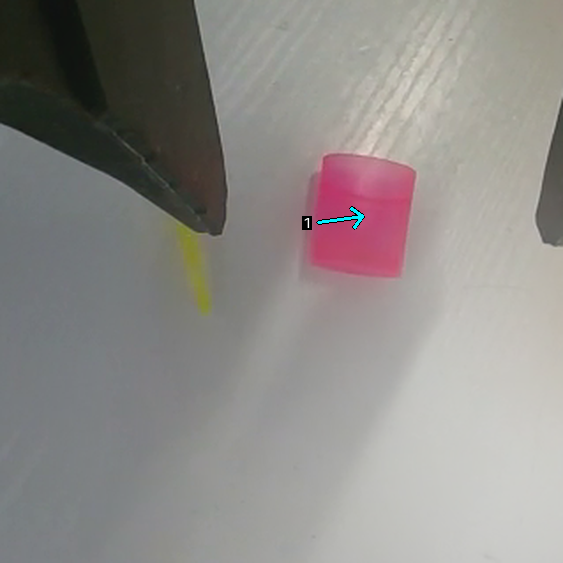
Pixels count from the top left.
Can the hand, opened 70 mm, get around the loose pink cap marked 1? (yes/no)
yes

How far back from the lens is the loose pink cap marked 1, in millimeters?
187

